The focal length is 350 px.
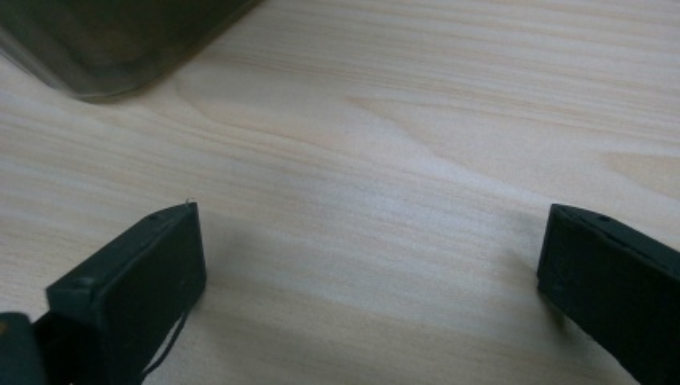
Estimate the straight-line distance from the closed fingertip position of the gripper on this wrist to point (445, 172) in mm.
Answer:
30

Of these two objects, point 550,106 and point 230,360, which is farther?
point 550,106

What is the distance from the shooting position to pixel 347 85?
0.13 meters

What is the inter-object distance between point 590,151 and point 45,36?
17.4cm

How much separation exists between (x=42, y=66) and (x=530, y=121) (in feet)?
0.54

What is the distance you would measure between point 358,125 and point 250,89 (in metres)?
0.04

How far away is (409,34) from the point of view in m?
0.14

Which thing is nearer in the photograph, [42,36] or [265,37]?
[42,36]

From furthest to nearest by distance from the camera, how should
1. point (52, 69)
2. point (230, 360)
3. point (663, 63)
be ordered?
point (663, 63)
point (52, 69)
point (230, 360)

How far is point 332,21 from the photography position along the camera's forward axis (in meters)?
0.15

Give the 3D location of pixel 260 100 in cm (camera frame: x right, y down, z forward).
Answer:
(-2.9, -3.4, 12.7)

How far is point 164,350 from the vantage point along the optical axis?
89mm

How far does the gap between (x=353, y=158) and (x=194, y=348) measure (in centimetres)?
7.2

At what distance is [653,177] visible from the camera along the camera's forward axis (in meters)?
0.11

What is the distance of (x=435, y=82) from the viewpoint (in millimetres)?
131

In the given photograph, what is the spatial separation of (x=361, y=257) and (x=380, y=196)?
0.068 feet

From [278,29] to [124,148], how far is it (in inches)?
2.98

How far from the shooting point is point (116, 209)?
0.11 metres

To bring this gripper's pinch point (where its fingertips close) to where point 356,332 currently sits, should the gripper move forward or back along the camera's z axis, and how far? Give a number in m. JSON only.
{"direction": "back", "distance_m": 0.020}

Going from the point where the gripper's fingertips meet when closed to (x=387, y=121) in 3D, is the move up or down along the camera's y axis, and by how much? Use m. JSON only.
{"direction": "up", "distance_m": 0.034}

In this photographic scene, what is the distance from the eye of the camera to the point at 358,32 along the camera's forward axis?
143mm

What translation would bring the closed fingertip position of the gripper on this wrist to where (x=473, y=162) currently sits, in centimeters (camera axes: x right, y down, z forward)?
(3.6, -1.8, 0.3)

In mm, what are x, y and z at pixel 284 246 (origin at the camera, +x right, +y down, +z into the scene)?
(-16, 16, 103)

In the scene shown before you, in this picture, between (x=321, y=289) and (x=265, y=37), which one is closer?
(x=321, y=289)

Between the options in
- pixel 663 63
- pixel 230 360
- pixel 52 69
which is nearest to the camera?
pixel 230 360

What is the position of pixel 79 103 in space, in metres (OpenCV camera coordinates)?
(-0.096, -0.033, 0.127)

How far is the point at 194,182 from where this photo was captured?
112 mm
